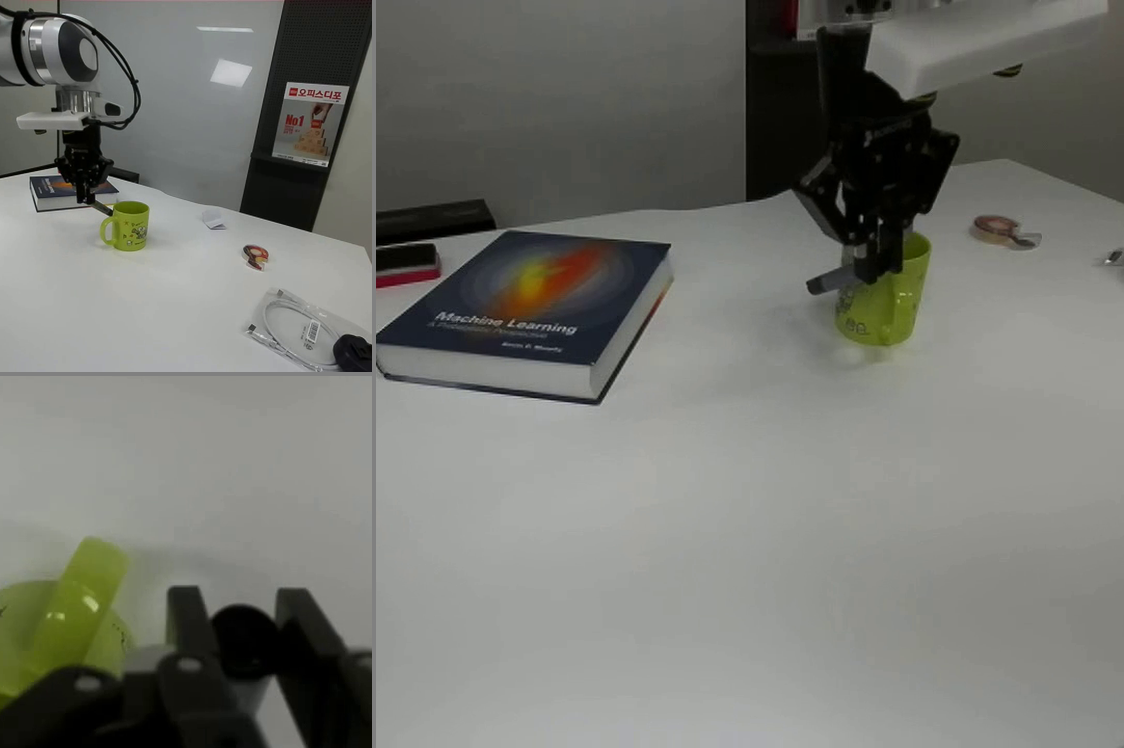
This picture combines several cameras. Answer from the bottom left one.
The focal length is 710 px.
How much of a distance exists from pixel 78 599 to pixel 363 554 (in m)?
0.119

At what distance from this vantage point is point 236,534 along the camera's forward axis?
282 millimetres

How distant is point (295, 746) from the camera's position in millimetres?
309

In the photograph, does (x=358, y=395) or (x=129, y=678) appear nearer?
(x=129, y=678)

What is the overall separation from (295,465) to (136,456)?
0.060 meters

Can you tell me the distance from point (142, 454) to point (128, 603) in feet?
0.203

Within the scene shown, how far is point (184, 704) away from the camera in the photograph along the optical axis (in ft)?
0.381

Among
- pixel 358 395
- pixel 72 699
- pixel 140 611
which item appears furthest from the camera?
pixel 140 611

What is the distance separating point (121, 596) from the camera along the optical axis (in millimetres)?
292

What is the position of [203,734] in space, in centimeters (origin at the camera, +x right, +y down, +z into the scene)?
(0.2, 2.4, 10.1)

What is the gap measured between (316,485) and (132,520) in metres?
0.072

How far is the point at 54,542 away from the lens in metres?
0.286

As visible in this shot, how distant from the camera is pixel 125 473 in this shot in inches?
10.90

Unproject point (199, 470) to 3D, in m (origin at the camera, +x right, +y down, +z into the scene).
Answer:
(0.005, -0.036, 0.275)

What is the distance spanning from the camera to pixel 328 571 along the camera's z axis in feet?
0.937

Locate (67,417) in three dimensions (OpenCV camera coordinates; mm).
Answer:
(-46, -56, 271)

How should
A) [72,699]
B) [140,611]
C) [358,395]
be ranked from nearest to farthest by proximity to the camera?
[72,699], [358,395], [140,611]

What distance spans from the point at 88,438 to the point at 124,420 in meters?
0.015

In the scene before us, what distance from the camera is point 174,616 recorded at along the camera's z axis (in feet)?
0.509

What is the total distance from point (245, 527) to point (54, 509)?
76 millimetres

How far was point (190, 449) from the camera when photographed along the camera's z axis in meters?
0.273

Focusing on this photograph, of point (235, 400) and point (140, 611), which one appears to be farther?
point (140, 611)

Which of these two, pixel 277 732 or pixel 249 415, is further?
pixel 277 732
